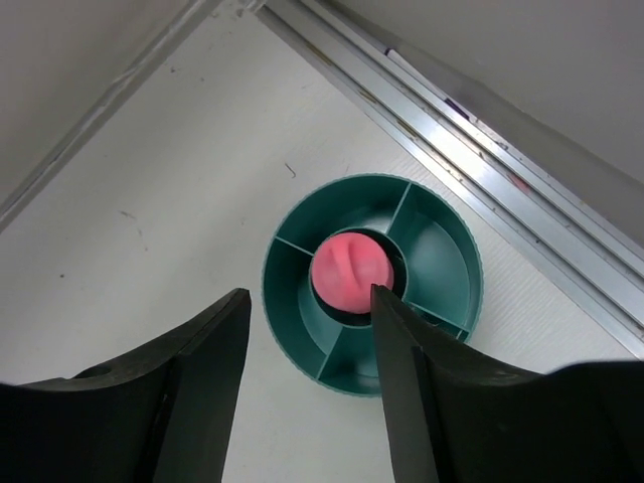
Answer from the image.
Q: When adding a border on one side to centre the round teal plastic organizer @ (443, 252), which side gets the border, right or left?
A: Right
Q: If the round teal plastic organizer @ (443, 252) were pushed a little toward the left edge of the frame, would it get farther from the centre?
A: No
